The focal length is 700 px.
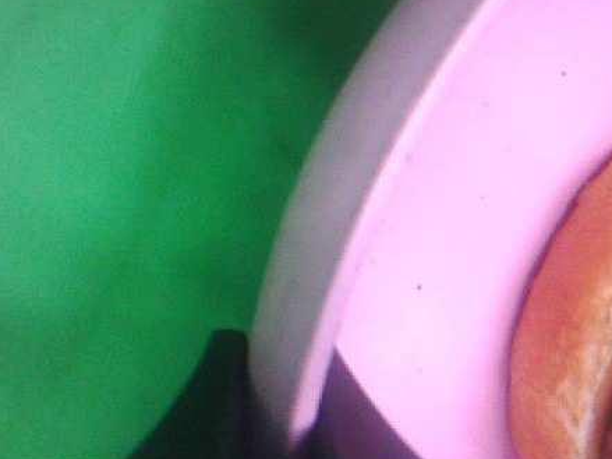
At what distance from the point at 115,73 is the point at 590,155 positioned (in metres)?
0.106

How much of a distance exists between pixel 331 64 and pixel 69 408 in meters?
0.118

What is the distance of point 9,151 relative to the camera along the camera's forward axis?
0.149 meters

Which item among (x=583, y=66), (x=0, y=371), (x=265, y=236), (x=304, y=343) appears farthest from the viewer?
(x=265, y=236)

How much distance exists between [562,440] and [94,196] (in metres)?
0.116

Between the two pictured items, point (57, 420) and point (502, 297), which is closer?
point (502, 297)

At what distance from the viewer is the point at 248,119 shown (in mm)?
188

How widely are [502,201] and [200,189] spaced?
80mm

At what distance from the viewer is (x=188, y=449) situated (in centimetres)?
8.1

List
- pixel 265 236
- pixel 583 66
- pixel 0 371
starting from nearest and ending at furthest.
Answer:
pixel 583 66
pixel 0 371
pixel 265 236

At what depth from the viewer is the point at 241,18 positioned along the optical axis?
17.7 cm

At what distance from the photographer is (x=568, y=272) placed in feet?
0.490

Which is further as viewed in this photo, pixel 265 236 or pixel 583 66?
pixel 265 236

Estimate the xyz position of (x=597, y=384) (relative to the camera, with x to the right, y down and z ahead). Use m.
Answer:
(0.057, 0.030, 0.143)

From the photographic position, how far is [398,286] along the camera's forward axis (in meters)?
0.133

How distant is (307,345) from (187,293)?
112 millimetres

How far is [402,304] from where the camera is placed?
13.5 cm

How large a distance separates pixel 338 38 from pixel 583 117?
7.9 centimetres

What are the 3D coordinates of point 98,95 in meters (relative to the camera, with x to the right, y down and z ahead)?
(-0.048, -0.031, 0.158)

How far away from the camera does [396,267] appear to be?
0.132 m

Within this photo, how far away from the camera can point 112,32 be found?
0.155m

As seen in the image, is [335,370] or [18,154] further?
[18,154]

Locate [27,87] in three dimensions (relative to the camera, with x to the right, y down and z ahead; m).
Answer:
(-0.060, -0.031, 0.147)
